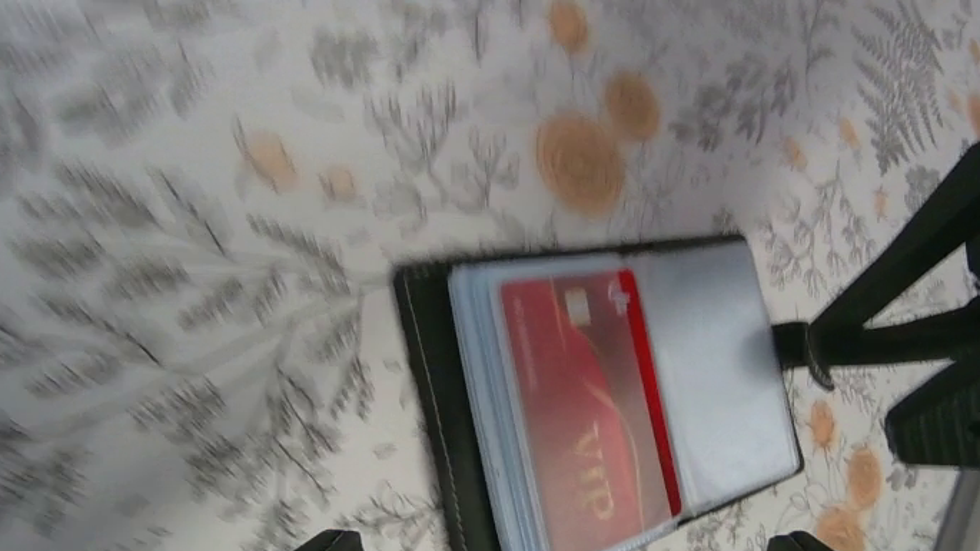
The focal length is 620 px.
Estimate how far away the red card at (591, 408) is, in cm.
19.5
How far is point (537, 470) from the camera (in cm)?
18.1
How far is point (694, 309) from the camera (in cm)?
23.4
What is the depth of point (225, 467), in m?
0.148
